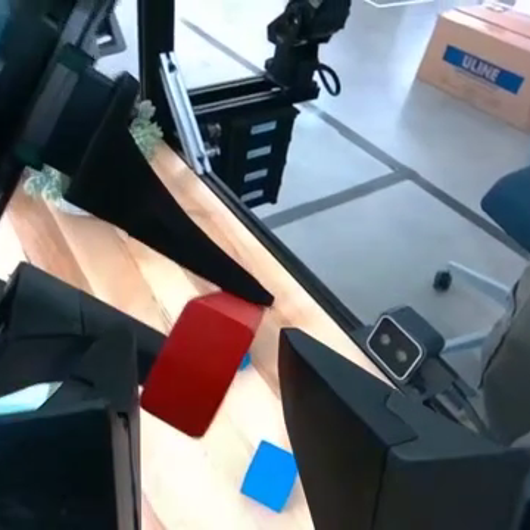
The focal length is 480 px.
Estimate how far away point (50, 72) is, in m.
0.109
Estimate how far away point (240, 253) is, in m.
0.506
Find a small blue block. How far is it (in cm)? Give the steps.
Pixel: (271, 474)
Endpoints: (259, 502), (283, 450)
Apparent size = sqrt((283 - 259)^2 + (502 - 450)^2) = 57 px
Physical size: about 3.9 cm
Depth = focal length * physical size / apparent size = 480 * 3.9 / 57 = 32.8 cm
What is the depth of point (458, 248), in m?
1.879
